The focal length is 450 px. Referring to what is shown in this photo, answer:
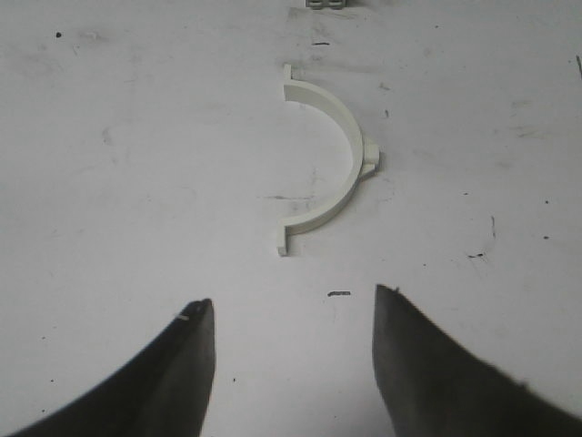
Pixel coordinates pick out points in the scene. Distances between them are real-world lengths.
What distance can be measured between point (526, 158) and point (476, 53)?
103mm

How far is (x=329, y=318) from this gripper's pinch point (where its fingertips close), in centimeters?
19.1

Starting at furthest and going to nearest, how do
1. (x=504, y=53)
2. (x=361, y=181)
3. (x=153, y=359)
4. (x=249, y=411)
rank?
1. (x=504, y=53)
2. (x=361, y=181)
3. (x=249, y=411)
4. (x=153, y=359)

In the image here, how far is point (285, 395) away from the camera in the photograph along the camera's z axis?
284 millimetres

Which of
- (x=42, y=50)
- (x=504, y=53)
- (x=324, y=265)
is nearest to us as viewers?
(x=324, y=265)

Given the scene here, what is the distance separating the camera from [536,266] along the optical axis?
307mm

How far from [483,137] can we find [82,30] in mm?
360

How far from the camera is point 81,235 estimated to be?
0.333 metres

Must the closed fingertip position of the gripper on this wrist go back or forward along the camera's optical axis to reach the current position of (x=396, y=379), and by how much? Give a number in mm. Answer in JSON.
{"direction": "back", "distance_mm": 20}

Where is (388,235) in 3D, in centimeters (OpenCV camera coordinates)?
(7.2, 2.0, 32.1)

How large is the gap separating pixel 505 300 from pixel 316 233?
0.133 m

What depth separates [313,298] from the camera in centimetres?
30.7

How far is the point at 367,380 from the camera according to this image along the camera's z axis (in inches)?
11.22

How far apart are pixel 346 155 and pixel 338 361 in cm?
15.2

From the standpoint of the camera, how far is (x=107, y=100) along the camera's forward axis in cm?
37.9

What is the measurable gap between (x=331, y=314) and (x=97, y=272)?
0.168 meters

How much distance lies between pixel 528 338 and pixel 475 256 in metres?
0.060

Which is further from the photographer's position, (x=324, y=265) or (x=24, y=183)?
(x=24, y=183)

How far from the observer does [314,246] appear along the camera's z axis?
12.63 inches

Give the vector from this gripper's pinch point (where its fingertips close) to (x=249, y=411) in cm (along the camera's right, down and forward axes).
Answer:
(-2.7, 9.5, 16.5)

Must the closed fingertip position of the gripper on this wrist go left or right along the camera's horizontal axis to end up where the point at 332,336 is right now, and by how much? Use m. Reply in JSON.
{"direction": "right", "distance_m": 0.026}

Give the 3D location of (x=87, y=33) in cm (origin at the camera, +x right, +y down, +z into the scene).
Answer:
(-18.1, -15.8, 41.0)

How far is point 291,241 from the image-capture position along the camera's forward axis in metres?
0.323

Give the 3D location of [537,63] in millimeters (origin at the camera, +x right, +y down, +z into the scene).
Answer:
(205, -119, 371)

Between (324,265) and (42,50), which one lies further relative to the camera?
(42,50)

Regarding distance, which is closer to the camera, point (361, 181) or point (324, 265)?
point (324, 265)

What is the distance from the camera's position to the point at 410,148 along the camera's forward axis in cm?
34.7
